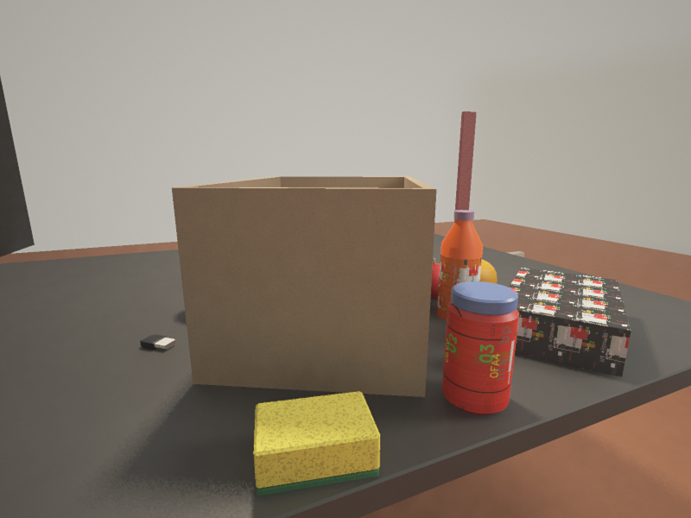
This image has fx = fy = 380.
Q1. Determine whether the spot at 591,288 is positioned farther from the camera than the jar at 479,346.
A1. yes

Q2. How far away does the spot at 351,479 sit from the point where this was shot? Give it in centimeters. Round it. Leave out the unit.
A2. 30

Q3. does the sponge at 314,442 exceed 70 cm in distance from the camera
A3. no

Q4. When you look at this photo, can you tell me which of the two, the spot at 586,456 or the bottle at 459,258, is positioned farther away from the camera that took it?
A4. spot at 586,456

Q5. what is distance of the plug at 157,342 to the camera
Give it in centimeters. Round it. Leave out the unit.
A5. 51

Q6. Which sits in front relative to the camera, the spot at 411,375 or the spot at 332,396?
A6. spot at 332,396

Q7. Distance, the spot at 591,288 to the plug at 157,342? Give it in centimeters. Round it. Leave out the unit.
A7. 63

